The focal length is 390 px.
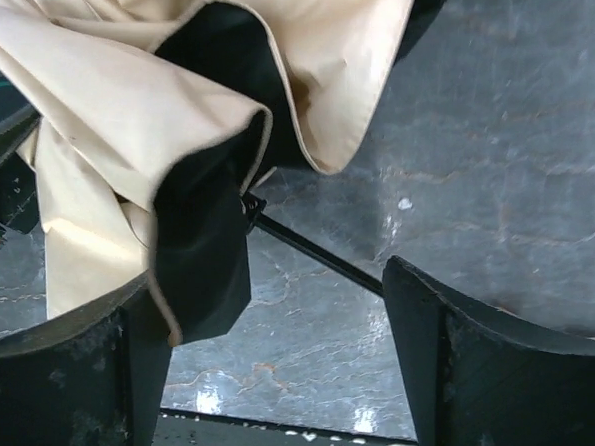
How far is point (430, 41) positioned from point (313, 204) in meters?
0.103

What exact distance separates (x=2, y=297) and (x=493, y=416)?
0.287m

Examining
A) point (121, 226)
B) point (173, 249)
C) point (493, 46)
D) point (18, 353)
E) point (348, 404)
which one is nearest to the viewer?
point (18, 353)

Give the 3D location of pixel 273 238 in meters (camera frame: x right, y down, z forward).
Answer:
(-0.014, 0.009, 0.227)

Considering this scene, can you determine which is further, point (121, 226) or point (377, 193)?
point (377, 193)

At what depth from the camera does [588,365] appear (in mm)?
51

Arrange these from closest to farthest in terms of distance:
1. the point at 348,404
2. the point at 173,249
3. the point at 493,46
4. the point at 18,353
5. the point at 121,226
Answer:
the point at 18,353 → the point at 173,249 → the point at 121,226 → the point at 493,46 → the point at 348,404

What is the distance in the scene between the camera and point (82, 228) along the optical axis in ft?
0.565

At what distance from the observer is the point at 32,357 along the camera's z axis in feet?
0.205

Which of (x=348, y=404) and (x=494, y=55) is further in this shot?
(x=348, y=404)

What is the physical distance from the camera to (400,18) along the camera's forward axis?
0.105 m

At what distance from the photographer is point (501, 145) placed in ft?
0.680

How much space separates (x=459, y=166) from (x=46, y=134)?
0.201m

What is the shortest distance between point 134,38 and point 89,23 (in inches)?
0.93

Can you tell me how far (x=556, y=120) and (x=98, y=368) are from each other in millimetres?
229

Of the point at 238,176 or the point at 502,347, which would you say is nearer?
the point at 502,347

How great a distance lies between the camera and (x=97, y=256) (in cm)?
17.4

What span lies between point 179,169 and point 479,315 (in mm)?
86

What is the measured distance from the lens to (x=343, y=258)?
0.226 metres

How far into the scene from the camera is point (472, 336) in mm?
82

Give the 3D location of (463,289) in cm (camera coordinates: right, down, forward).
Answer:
(9.5, 3.8, 22.5)

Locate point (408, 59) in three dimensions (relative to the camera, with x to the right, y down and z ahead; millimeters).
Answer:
(57, -84, 201)

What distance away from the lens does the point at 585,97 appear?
200mm
